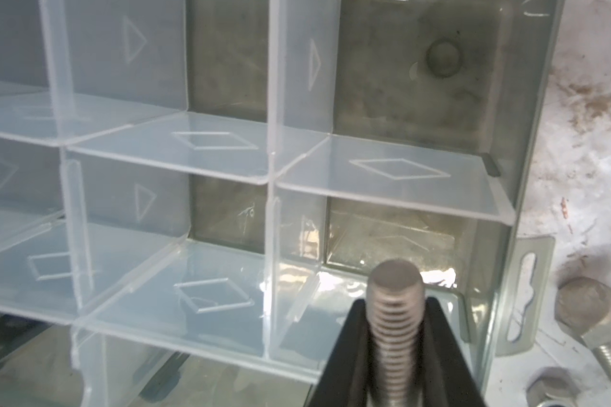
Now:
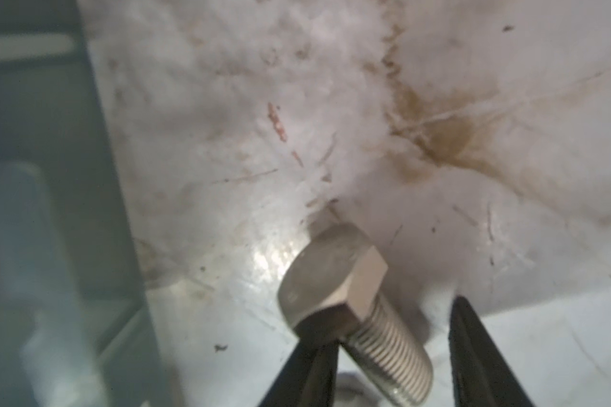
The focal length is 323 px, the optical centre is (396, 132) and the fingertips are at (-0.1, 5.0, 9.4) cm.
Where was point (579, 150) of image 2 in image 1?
out of view
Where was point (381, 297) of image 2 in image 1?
out of view
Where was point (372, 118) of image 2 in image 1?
out of view
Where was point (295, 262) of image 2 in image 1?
[561, 295]
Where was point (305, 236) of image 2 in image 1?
[562, 273]
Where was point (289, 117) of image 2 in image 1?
[572, 206]
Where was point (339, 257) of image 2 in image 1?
[594, 298]
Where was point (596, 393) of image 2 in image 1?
out of view
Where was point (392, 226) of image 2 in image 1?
out of view
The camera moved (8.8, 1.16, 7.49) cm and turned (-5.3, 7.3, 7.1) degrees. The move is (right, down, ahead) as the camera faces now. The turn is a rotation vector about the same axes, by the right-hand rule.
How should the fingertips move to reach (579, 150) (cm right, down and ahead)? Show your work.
Same point in image 1: out of view, so can't triangulate
Depth by eye ≈ 8.3 cm
Right of the camera = (x − centre x) × depth ÷ focal length = (579 − 396) × 8.3 ÷ 323 = 4.7 cm
Down from the camera = (y − centre y) × depth ÷ focal length = (150 − 132) × 8.3 ÷ 323 = 0.5 cm
Offset = (right, down, depth) − fingertips = (4.7, 0.5, 8.3) − (-0.1, 5.0, 9.4) = (4.8, -4.5, -1.1) cm
Between the fingers? no
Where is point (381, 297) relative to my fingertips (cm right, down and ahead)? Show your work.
Same point in image 1: out of view, so can't triangulate
Depth by eye ≈ 8.3 cm
Right of the camera ≈ -0.4 cm
Down from the camera ≈ 3.9 cm
Offset = (right, down, depth) − fingertips = (-0.4, 3.9, 8.3) − (-0.1, 5.0, 9.4) = (-0.3, -1.1, -1.1) cm
Between the fingers? maybe
